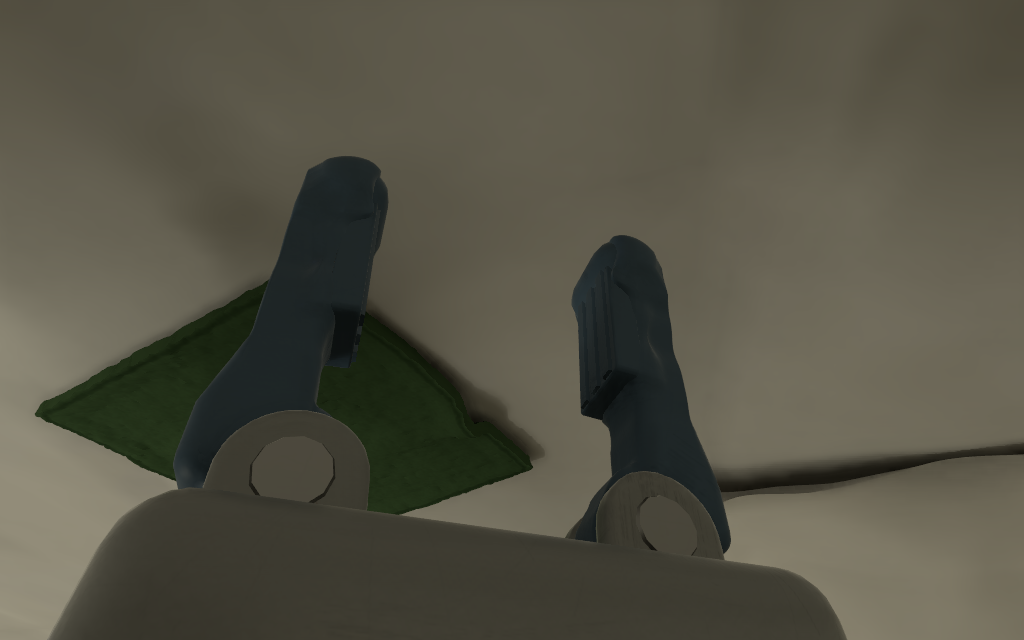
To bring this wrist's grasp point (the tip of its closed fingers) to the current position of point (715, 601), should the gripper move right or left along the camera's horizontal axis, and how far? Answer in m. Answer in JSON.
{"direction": "right", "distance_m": 0.025}

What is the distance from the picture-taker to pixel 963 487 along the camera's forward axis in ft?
1.215

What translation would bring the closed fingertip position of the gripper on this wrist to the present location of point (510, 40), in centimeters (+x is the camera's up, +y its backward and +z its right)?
(8.5, -7.4, 0.5)

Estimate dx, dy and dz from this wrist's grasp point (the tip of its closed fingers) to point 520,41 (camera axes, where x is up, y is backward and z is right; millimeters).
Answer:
(85, -74, 9)

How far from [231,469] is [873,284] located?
0.316 m

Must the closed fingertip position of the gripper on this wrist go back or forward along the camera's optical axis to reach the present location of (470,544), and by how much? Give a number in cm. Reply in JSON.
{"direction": "back", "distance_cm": 7.3}

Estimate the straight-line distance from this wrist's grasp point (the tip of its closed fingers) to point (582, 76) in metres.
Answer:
0.118

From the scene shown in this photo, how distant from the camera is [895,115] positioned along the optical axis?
0.732 feet

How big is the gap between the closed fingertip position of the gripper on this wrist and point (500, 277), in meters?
0.154

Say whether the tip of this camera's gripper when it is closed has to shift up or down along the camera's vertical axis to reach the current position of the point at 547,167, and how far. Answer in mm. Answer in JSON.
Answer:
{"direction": "up", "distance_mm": 49}

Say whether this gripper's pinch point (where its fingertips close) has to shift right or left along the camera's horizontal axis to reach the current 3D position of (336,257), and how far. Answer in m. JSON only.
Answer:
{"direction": "left", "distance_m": 0.024}

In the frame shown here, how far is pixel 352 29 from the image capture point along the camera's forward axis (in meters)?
0.193

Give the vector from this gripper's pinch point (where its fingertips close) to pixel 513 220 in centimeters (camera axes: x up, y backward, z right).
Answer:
(3.0, -13.3, 0.6)

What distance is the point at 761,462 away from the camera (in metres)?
0.402

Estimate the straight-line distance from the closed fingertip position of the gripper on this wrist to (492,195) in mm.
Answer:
127

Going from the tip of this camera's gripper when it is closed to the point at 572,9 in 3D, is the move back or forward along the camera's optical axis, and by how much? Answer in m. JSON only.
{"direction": "forward", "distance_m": 0.067}

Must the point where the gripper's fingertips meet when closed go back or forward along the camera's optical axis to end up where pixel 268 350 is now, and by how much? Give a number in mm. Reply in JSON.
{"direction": "back", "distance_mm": 47}

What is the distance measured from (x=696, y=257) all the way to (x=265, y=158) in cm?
21.0

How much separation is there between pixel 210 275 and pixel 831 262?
12.74 inches

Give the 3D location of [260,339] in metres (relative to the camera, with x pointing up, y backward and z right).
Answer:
(-0.003, -0.075, -0.036)
